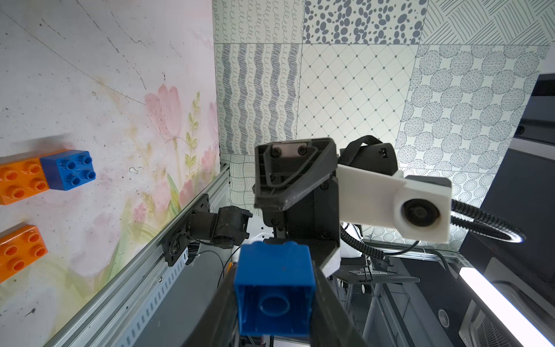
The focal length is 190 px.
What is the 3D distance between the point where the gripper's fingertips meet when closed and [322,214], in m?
0.081

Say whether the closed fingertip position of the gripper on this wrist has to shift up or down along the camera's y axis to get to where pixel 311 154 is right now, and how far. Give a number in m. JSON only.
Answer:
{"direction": "up", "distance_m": 0.061}

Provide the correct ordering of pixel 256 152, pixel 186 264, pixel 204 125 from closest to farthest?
pixel 256 152
pixel 186 264
pixel 204 125

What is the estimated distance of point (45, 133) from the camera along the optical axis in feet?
0.651

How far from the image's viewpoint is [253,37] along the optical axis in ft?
2.034

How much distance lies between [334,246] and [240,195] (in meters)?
0.705

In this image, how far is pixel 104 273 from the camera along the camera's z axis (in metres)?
0.275

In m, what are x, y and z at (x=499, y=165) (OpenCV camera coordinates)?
(0.754, -0.009, 0.647)

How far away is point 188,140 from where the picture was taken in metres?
0.474

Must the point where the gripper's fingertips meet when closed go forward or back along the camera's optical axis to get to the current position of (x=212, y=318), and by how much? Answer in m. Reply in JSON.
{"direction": "back", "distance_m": 0.031}

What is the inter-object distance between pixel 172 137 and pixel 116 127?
13.0 cm

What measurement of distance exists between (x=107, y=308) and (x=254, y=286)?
339 mm

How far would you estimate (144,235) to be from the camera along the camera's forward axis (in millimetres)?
349

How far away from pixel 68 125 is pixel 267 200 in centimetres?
26.4

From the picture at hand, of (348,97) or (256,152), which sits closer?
(256,152)

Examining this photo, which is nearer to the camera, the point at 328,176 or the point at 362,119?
the point at 328,176

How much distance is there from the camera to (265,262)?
83 mm

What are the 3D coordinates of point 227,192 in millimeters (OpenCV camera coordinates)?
(-185, 89, 794)

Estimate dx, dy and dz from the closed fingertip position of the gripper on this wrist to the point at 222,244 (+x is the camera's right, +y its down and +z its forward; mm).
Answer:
(-118, 113, 353)

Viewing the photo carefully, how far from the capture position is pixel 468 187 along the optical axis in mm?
687

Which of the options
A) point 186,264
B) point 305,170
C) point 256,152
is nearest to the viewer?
point 305,170

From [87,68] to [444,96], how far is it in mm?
848

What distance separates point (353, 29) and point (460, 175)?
1.930ft

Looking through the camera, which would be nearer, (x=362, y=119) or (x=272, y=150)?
(x=272, y=150)

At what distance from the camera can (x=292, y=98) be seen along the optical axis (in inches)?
26.20

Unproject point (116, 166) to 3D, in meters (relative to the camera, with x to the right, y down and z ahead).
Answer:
(-0.228, -0.004, 0.284)

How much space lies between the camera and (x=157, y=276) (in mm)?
388
